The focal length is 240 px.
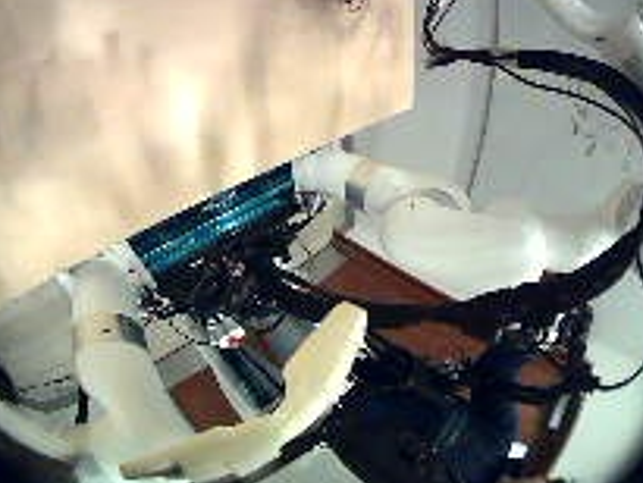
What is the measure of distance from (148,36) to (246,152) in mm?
203

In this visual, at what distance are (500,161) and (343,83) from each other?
2.989 ft

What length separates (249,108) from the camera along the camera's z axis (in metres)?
0.285

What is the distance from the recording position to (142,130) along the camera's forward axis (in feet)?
0.686

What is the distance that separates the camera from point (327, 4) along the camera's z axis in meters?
0.257

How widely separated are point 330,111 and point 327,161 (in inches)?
3.79

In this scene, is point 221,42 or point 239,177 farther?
point 239,177

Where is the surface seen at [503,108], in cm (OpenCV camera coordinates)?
(77.2, -49.0, 71.8)

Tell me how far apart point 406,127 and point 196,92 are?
115.1cm

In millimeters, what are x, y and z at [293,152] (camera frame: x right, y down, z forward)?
(-49, -149, 382)

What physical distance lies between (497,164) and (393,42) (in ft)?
2.641

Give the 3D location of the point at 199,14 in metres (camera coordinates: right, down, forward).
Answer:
(-0.148, -0.246, 0.167)

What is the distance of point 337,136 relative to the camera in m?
0.439

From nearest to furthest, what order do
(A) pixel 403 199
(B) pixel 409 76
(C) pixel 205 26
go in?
(C) pixel 205 26, (A) pixel 403 199, (B) pixel 409 76

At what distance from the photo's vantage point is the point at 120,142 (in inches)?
7.85

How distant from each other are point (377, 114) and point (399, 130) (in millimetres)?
763

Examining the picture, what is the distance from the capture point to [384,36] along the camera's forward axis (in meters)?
0.378

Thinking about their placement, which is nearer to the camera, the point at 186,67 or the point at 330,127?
the point at 186,67

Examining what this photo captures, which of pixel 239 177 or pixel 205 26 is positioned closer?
pixel 205 26

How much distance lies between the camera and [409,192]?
13.17 inches

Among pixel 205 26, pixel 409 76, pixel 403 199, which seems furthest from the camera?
pixel 409 76

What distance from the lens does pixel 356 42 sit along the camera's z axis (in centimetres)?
34.0

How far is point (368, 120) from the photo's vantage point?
488 millimetres
